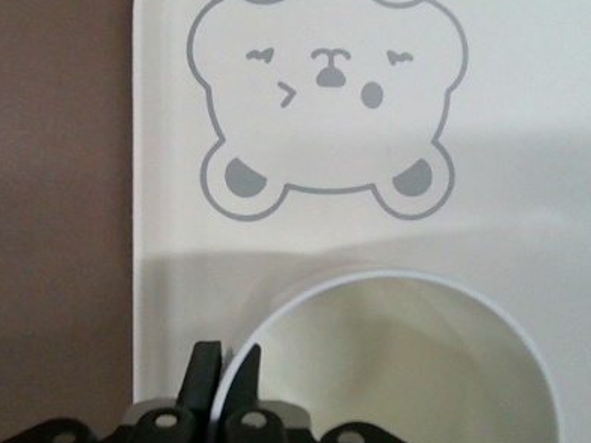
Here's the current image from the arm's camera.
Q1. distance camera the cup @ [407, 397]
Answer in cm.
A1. about 20.2 centimetres

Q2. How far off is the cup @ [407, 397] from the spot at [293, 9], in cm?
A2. about 14.1 centimetres

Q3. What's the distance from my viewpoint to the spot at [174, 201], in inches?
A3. about 8.2 inches

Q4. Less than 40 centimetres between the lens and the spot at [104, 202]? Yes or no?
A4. yes

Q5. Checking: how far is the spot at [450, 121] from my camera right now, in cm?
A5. about 22.0 centimetres

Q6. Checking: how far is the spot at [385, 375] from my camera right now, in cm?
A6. about 20.9 centimetres

